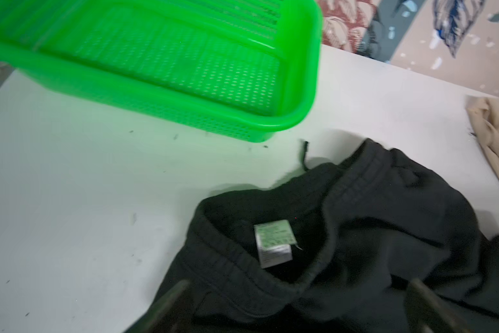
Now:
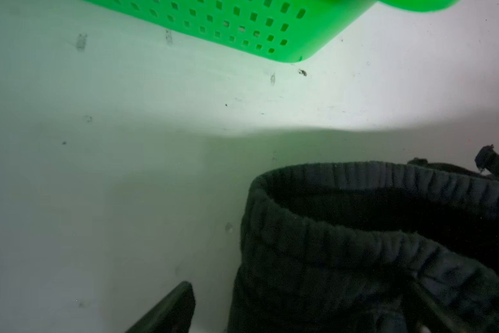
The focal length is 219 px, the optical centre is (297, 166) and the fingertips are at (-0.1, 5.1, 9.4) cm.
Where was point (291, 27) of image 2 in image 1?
[249, 131]
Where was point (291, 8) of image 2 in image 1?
[246, 127]
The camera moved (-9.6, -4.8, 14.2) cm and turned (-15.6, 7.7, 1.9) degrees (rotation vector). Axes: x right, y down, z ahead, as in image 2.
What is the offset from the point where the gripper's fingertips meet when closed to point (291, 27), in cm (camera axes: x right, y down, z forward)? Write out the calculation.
Match in image 1: (249, 131)
Lens distortion: small
Without the rotation = (249, 131) rotated by (15.6, -7.7, -1.9) degrees = (209, 65)
Disparity in x = 209 − 291 = -82 px
Pixels from centre = 209 − 297 = -88 px
Depth = (focal length × move right − pixels from centre × move ahead) ÷ disparity = (219 × (-9.6) − (-88) × 14.2) ÷ (-82) = (-2102.4 − (-1249.6)) ÷ (-82) = -852.8 ÷ (-82) = 10.4 cm
Right of the camera ≈ -0.3 cm
Down from the camera ≈ -6.2 cm
From the fingertips = (right, down, depth) − fingertips = (-0.3, -6.2, 10.4) − (-0.1, 5.1, 9.4) = (-0.2, -11.3, 1.0) cm
Would closing now pinch that exact spot? no
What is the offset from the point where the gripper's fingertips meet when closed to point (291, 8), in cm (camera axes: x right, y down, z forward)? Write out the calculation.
Match in image 1: (246, 127)
Lens distortion: small
Without the rotation = (246, 127) rotated by (15.6, -7.7, -1.9) degrees = (205, 60)
Disparity in x = 205 − 291 = -86 px
Pixels from centre = 205 − 297 = -92 px
Depth = (focal length × move right − pixels from centre × move ahead) ÷ disparity = (219 × (-9.6) − (-92) × 14.2) ÷ (-86) = (-2102.4 − (-1306.4)) ÷ (-86) = -796 ÷ (-86) = 9.3 cm
Right of the camera ≈ -0.3 cm
Down from the camera ≈ -6.3 cm
From the fingertips = (right, down, depth) − fingertips = (-0.3, -6.3, 9.3) − (-0.1, 5.1, 9.4) = (-0.2, -11.4, -0.1) cm
Would closing now pinch that exact spot? no
